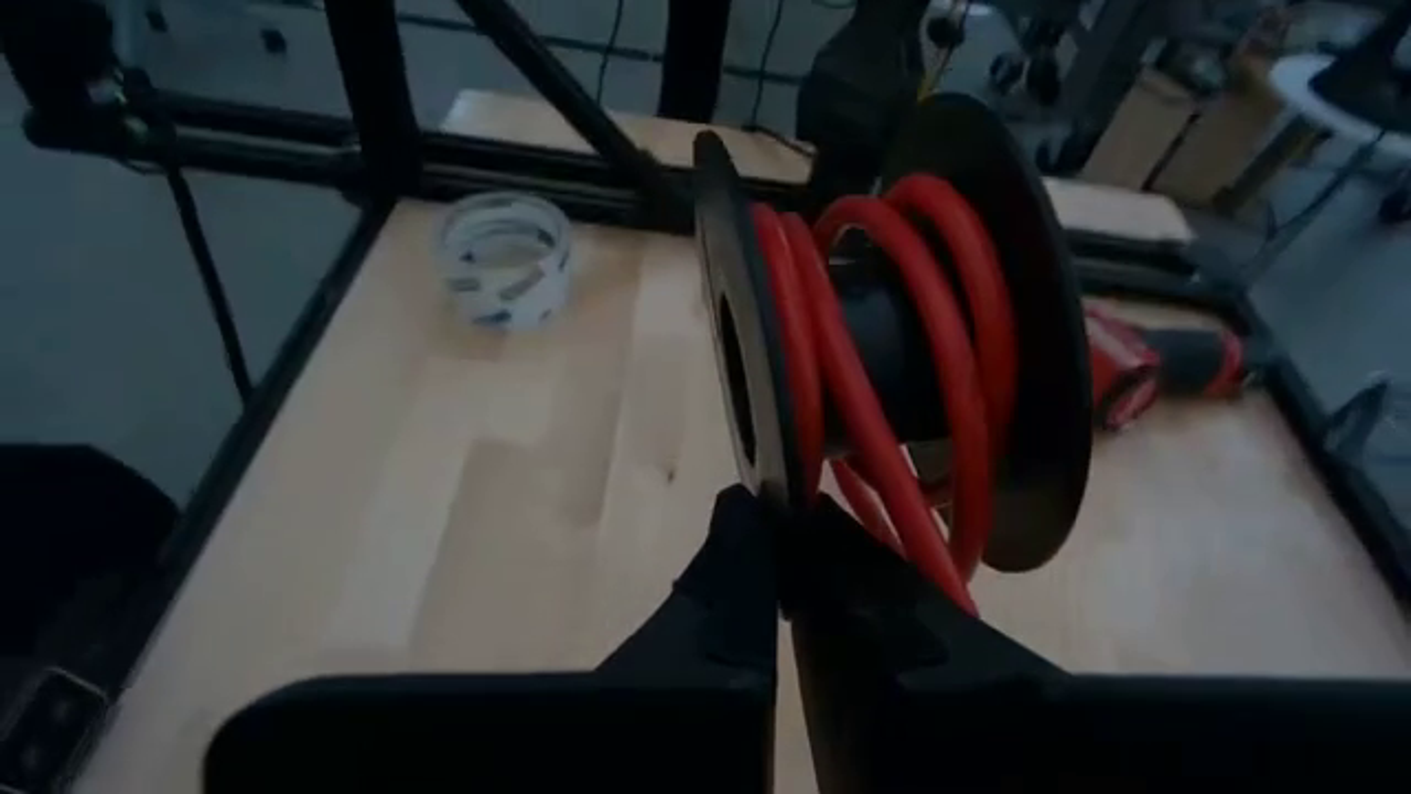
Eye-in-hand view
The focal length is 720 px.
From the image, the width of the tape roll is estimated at 87 millimetres.
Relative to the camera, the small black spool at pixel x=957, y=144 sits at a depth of 101 millimetres.
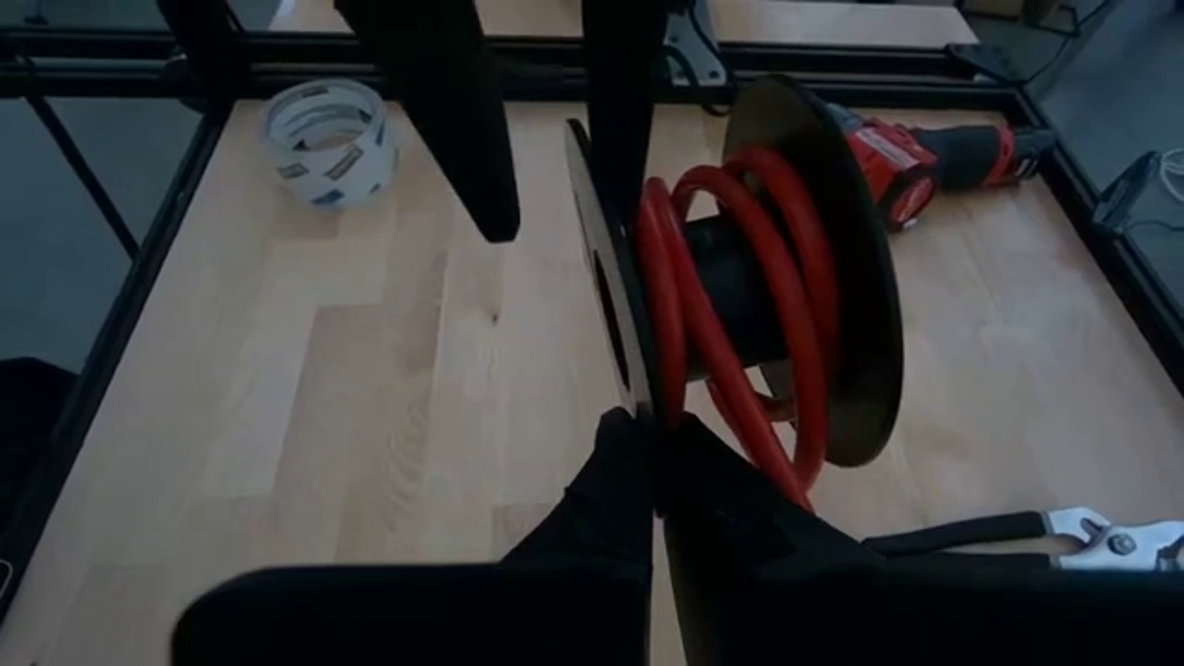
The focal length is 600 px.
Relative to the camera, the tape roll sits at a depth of 491 millimetres.
